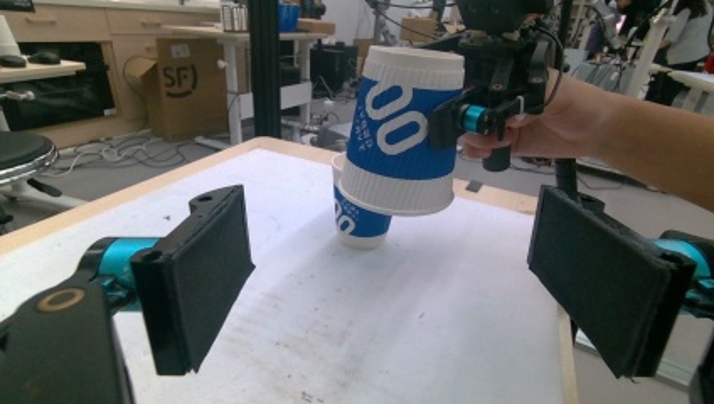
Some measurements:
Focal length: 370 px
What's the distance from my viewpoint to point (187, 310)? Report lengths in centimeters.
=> Approx. 6.8 centimeters.
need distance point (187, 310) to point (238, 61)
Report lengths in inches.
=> Approx. 94.3 inches.
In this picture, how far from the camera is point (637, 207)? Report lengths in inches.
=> Approx. 82.8 inches.
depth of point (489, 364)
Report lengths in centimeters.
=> Approx. 28.2 centimeters.
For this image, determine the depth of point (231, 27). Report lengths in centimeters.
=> Approx. 205.4 centimeters.
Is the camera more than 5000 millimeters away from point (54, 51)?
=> No.
